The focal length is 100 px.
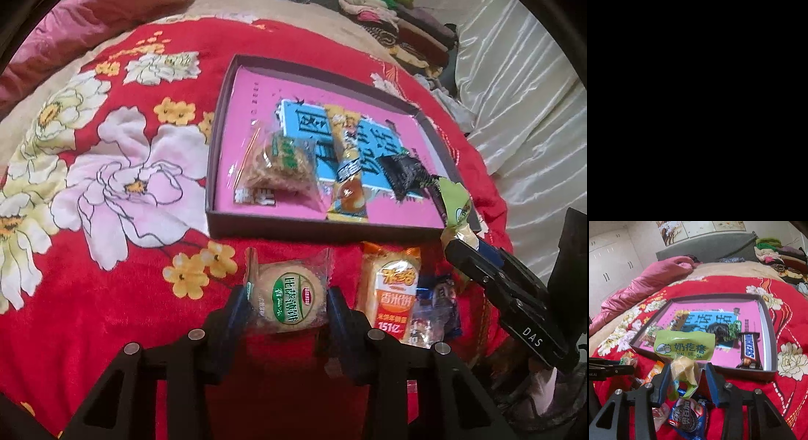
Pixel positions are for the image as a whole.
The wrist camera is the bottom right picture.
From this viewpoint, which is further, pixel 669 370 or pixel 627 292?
pixel 627 292

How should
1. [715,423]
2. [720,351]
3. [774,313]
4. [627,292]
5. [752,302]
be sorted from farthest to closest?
[627,292] → [752,302] → [774,313] → [720,351] → [715,423]

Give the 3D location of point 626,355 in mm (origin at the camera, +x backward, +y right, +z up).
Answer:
(-211, -181, -60)

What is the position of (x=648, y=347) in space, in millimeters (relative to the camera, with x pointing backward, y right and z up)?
(-229, -122, -42)

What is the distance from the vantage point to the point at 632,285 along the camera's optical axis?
64.5 cm

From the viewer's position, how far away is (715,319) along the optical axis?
0.249 meters

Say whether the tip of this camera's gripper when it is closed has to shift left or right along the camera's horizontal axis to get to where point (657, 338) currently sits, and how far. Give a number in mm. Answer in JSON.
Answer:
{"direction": "left", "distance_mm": 39}

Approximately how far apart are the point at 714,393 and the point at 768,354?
12.4 cm

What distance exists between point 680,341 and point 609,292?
2.579m

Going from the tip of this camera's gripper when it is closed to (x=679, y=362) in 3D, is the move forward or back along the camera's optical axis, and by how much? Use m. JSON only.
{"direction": "back", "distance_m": 0.020}

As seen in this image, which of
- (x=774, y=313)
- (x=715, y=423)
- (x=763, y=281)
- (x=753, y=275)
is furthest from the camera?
(x=753, y=275)

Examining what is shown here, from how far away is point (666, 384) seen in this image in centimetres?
8.1

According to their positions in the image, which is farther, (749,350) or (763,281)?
(763,281)

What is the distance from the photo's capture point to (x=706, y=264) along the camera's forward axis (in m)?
1.434

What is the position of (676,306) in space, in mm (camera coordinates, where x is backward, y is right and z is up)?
(-350, -75, 85)

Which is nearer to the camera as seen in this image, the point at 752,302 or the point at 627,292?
the point at 752,302

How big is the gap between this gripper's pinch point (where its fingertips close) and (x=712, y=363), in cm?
5.3

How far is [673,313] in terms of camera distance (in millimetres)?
325

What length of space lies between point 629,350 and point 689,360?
0.659ft

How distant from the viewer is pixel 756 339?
0.156 m

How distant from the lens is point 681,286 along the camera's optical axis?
538 mm

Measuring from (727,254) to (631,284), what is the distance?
167.8 centimetres

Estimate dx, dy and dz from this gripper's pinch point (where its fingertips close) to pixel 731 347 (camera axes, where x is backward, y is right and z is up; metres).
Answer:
(-0.053, 0.071, 0.017)

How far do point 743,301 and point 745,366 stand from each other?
20.6cm

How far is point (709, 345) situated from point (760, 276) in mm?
690

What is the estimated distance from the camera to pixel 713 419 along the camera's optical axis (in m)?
0.096

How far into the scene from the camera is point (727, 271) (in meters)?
0.702
